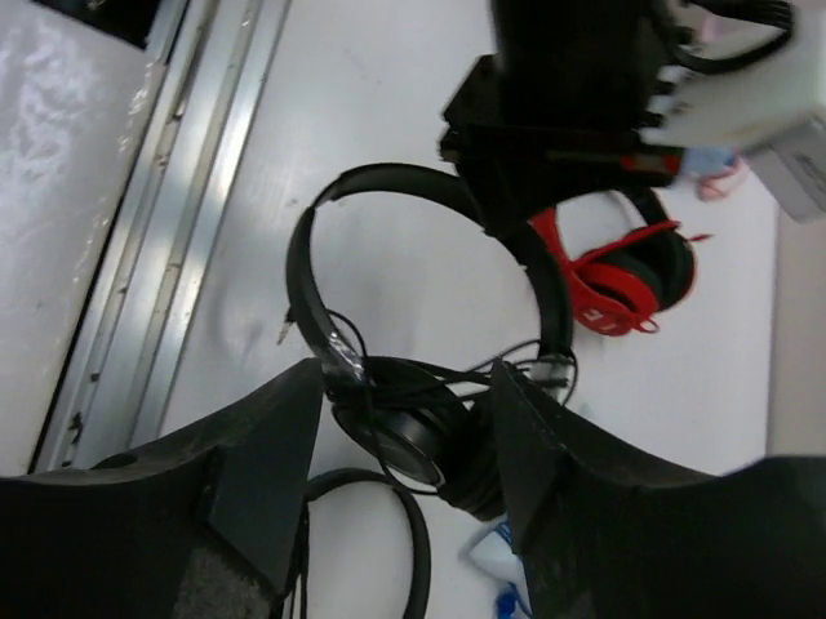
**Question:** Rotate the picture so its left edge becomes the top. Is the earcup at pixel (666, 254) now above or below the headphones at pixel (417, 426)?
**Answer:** below

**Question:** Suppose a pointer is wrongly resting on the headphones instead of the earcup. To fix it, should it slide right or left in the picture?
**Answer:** right

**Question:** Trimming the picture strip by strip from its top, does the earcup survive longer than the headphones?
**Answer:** no

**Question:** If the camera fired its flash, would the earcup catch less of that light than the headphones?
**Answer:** yes

